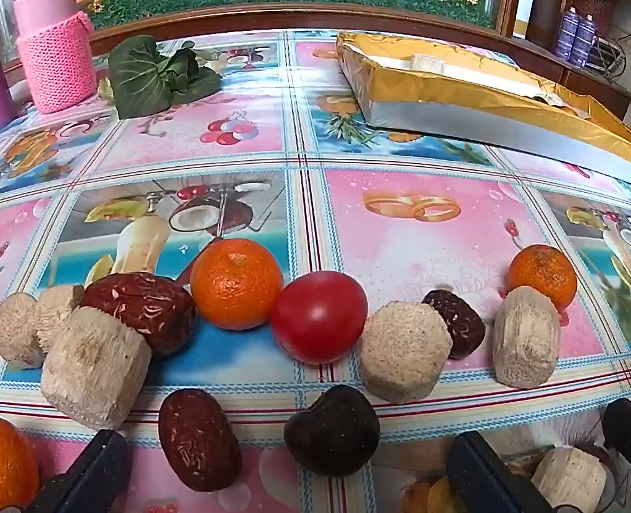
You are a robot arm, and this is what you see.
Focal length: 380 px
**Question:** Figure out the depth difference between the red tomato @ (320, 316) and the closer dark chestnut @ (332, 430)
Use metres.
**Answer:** Subtracting the depth of the dark chestnut @ (332, 430) from that of the red tomato @ (320, 316) gives 0.022 m.

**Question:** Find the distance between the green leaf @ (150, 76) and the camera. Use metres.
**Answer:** The distance between the lens and the green leaf @ (150, 76) is 0.280 m.

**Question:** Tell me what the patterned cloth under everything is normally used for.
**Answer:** It is normally used to cover and protect a table.

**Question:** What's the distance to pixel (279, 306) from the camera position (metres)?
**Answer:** Measured from the camera, pixel (279, 306) is 0.119 m away.

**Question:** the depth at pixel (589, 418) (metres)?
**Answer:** From the viewpoint of this photo, pixel (589, 418) is 0.112 m away.

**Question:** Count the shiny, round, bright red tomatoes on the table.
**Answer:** There is one bright red tomato.

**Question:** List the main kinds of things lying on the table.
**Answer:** Oranges, dates, a tomato, a chestnut, pale chunks, leaves, a gold box

